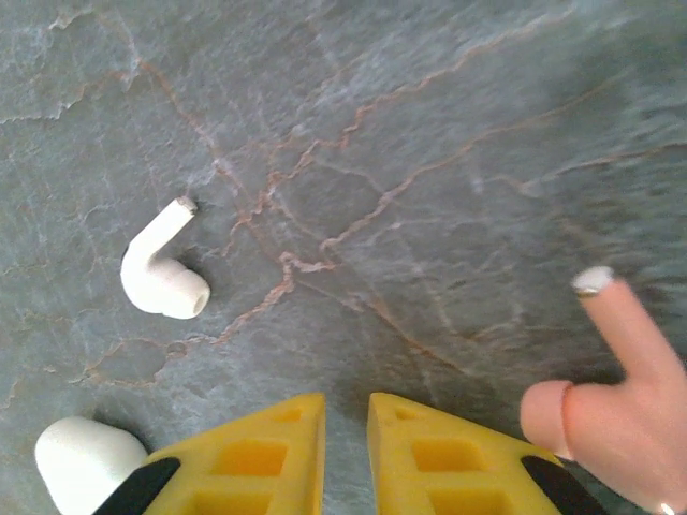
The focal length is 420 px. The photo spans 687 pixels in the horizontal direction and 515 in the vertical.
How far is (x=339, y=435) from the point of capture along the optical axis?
0.101 meters

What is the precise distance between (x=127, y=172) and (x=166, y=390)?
2.83 inches

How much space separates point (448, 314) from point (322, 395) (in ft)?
0.100

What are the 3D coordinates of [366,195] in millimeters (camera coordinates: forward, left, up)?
(80, -4, 11)

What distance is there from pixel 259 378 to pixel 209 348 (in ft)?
0.063

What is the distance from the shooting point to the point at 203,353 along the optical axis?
122 millimetres

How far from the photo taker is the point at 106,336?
15.3cm

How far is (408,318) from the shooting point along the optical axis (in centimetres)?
8.2

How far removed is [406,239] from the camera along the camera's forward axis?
0.078 meters

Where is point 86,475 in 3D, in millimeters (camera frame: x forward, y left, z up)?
(150, 94, -80)

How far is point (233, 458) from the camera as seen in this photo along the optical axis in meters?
0.071

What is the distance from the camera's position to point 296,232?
3.60 inches

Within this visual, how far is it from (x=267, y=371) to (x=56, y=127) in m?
0.106

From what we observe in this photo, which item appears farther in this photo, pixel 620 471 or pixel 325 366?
pixel 325 366

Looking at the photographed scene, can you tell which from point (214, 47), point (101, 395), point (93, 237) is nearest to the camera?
point (214, 47)

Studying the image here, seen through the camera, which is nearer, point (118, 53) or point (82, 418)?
point (118, 53)

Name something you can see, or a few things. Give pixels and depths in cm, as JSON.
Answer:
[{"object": "pinkish-red earbud", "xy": [617, 402], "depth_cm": 6.1}, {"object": "white earbud", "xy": [161, 274], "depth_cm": 10.6}]

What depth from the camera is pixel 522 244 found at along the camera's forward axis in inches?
2.64
